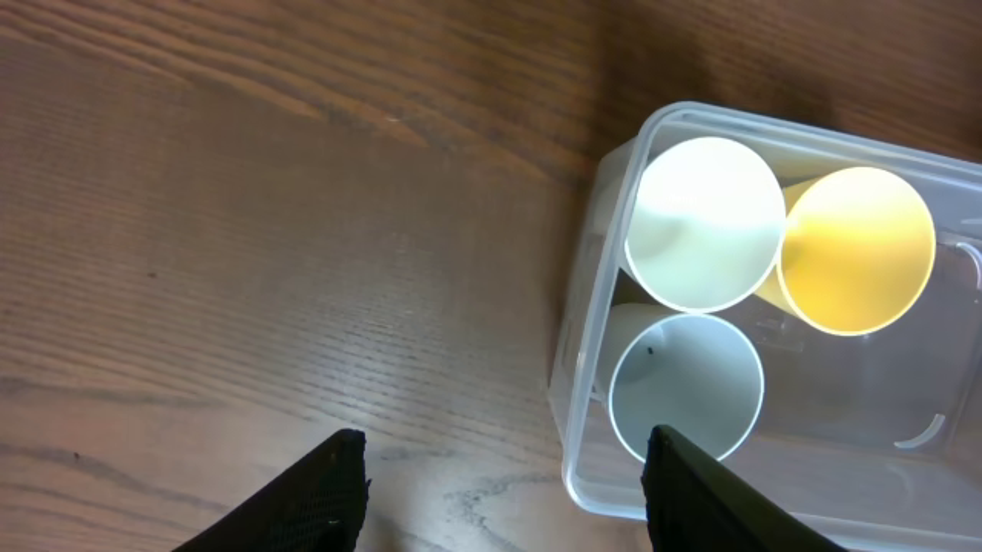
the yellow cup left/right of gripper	right
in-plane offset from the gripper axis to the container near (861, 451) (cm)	26.0 to the right and 19.2 down
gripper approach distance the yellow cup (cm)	15.9
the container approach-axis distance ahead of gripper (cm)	18.9
